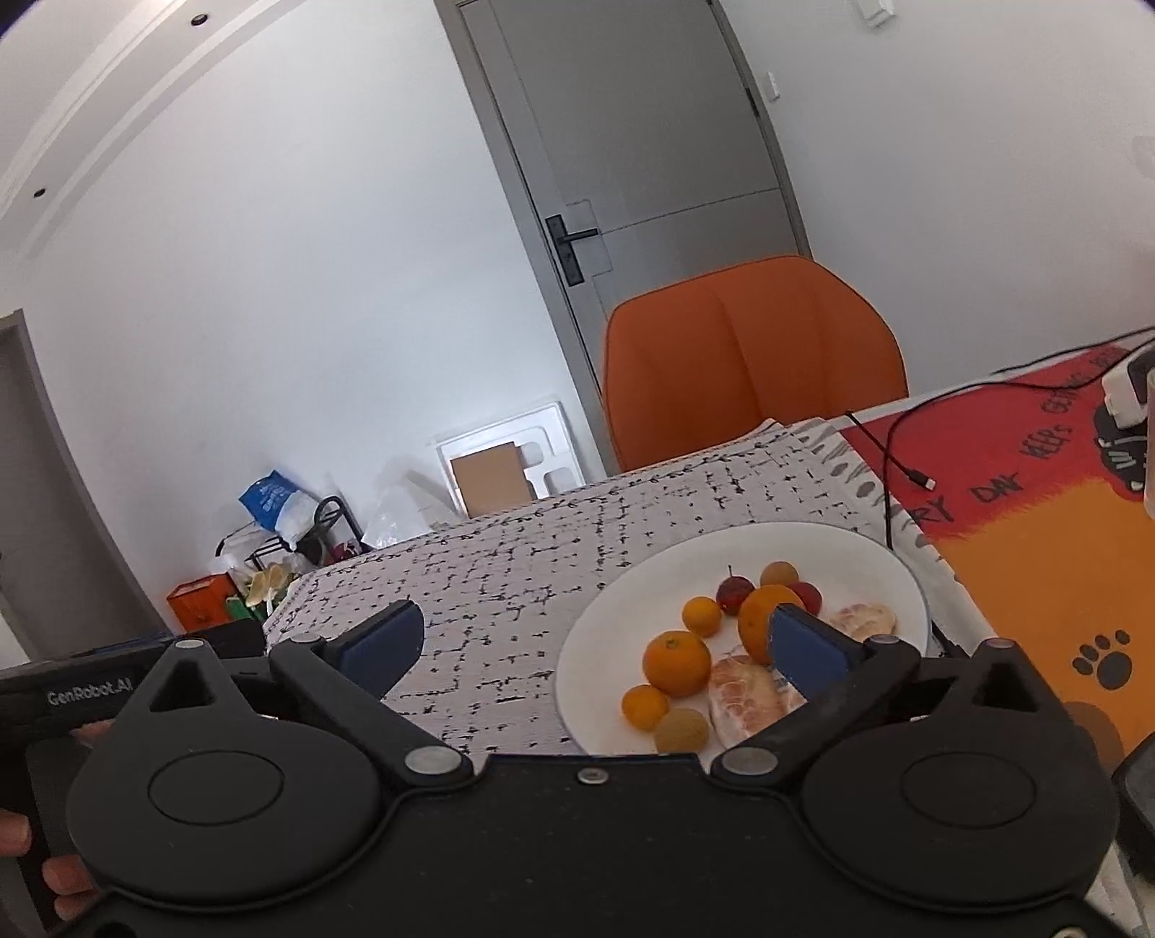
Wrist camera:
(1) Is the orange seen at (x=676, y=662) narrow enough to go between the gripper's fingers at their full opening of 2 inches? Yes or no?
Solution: yes
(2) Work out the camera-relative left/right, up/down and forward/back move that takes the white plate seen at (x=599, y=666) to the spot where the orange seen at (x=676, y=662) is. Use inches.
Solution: right 1.6 inches, up 0.5 inches and back 1.2 inches
